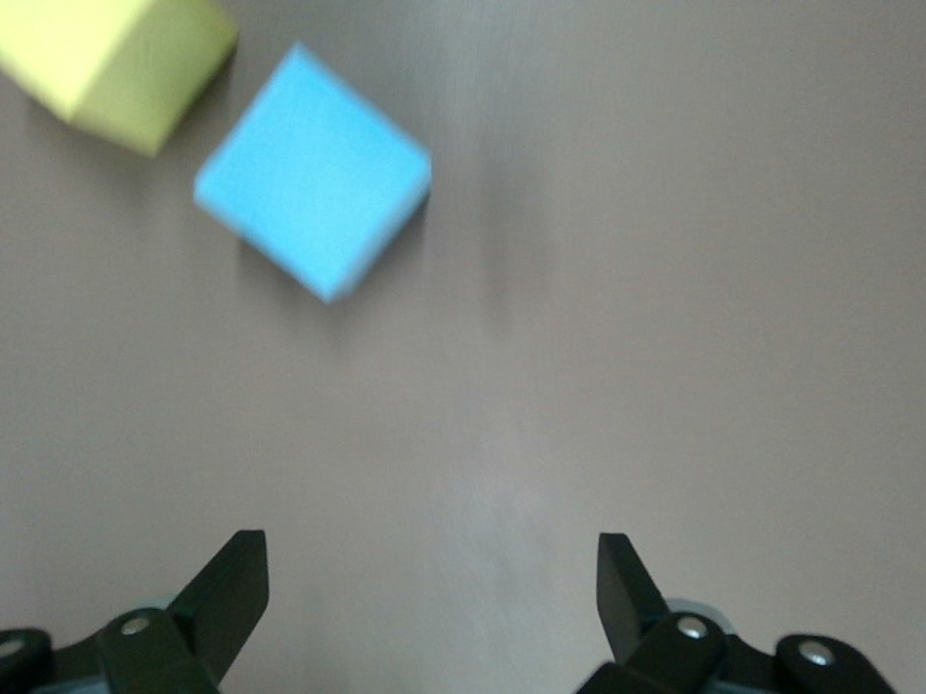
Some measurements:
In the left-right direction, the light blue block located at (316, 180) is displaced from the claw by four centimetres to the left.
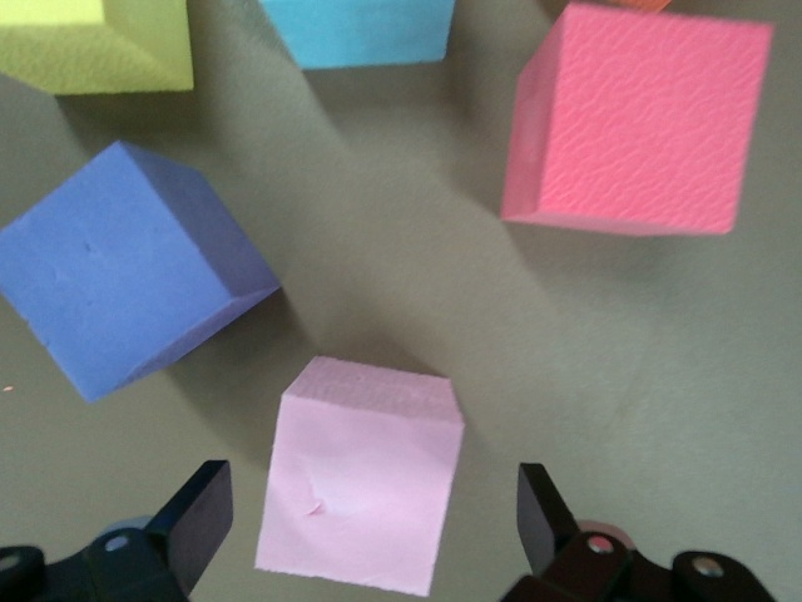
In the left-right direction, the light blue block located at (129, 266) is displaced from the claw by eight centimetres to the left.
